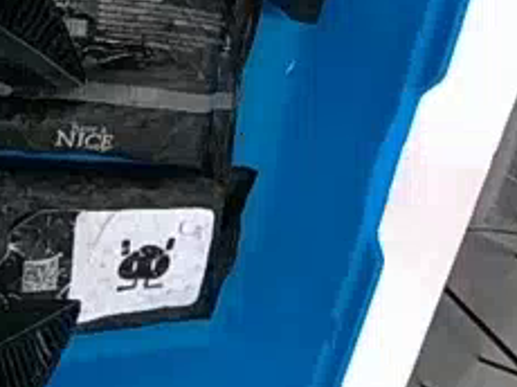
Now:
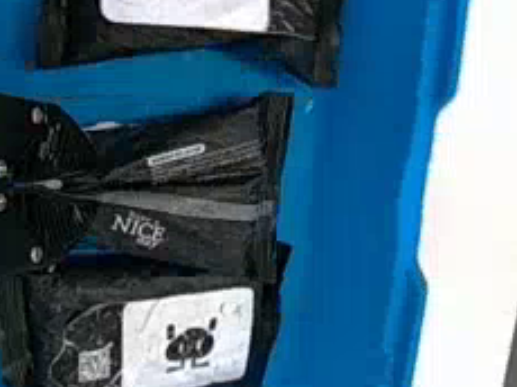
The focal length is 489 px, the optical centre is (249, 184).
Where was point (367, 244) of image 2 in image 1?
[331, 216]
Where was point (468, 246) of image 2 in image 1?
[413, 224]
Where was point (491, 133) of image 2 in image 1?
[452, 119]
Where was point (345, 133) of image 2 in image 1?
[323, 103]
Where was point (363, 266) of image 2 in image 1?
[323, 237]
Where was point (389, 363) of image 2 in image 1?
[336, 331]
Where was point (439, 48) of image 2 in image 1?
[435, 32]
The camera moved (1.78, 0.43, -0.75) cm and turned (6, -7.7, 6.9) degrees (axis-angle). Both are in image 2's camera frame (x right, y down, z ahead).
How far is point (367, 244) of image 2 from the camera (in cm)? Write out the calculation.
Same point in image 1: (331, 216)
Lens distortion: small
With the camera's turn undone = (331, 216) rotated by (-6, 7.7, -6.9) degrees = (408, 255)
Disparity in x = 408 - 367 = 41 px
Pixels from centre = 408 - 249 = 159 px
Depth = (focal length · move right - pixels from centre · move ahead) / disparity = (489 · 1.78 - 159 · (-0.75)) / 41 = (870.42 - (-119.25)) / 41 = 989.67 / 41 = 24.1 cm
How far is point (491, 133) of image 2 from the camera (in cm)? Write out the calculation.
Same point in image 1: (452, 119)
Lens distortion: small
With the camera's turn undone = (452, 119) rotated by (-6, 7.7, -6.9) degrees = (524, 139)
Disparity in x = 524 - 491 = 33 px
Pixels from centre = 524 - 249 = 275 px
Depth = (focal length · move right - pixels from centre · move ahead) / disparity = (489 · 1.78 - 275 · (-0.75)) / 33 = (870.42 - (-206.25)) / 33 = 1076.67 / 33 = 32.6 cm
